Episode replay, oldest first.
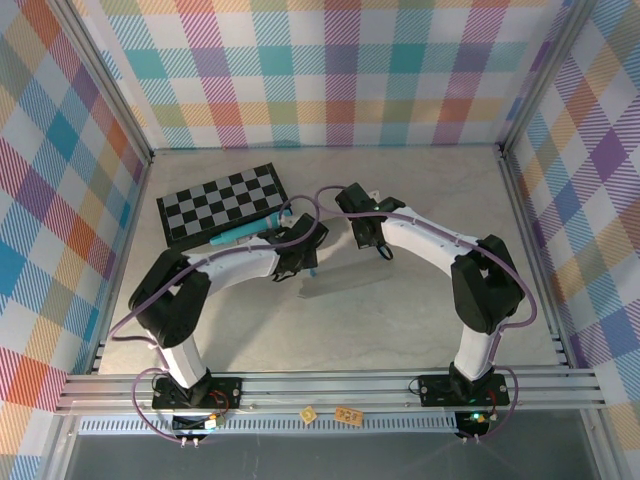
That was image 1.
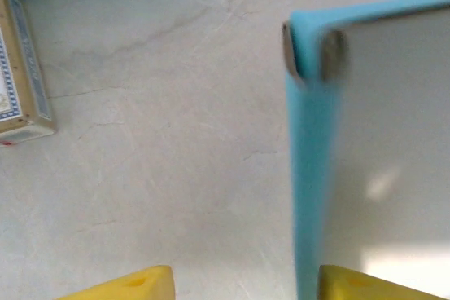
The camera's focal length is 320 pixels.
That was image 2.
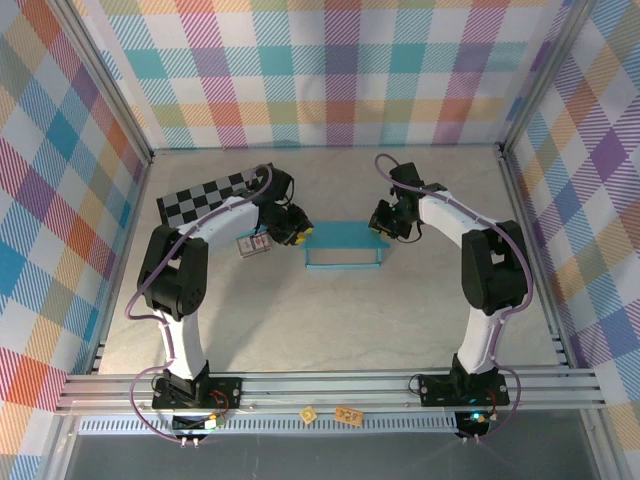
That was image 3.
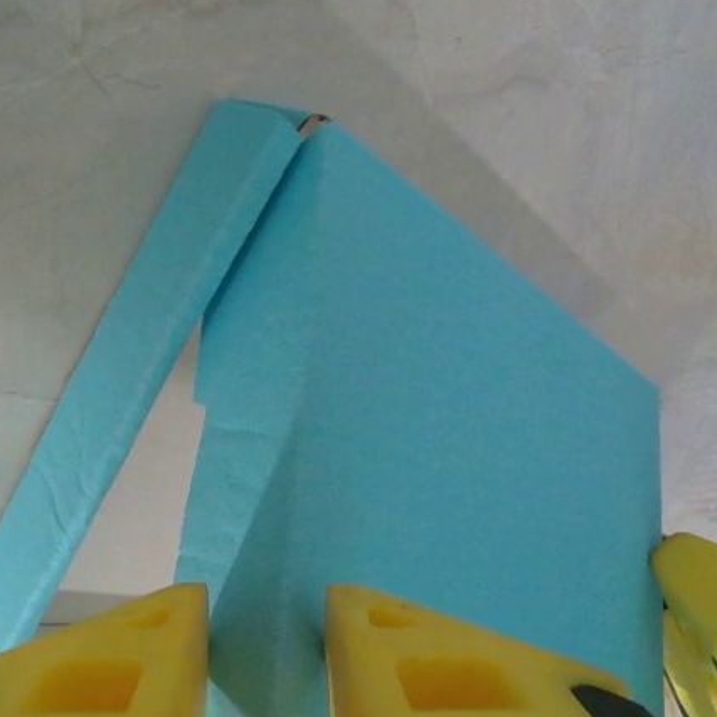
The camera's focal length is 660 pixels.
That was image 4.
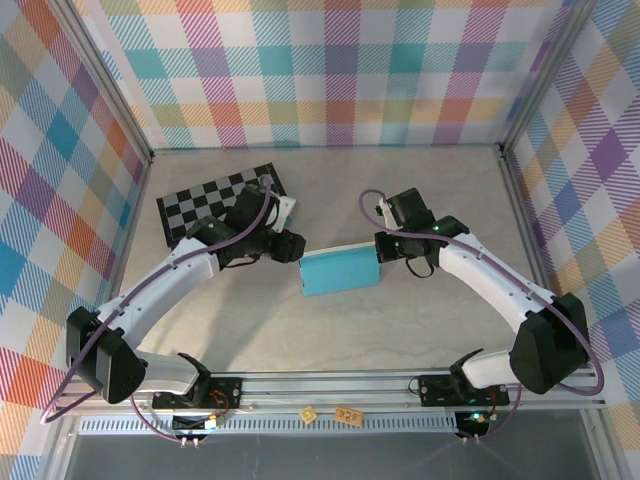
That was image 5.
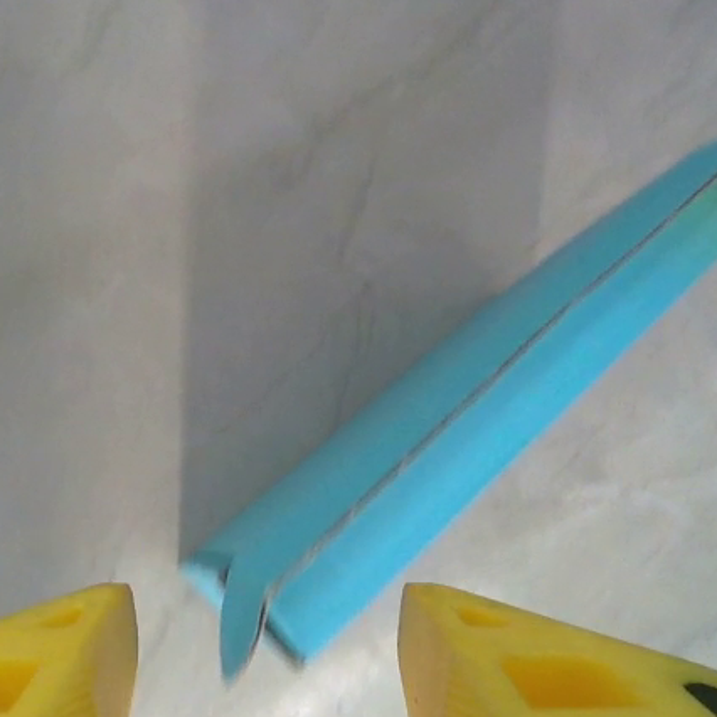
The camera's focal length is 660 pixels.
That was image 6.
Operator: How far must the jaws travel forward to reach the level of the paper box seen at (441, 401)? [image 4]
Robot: That'd be 5 cm.
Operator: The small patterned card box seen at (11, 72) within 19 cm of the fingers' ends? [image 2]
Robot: yes
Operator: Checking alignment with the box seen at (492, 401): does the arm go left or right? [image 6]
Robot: Hmm, right.
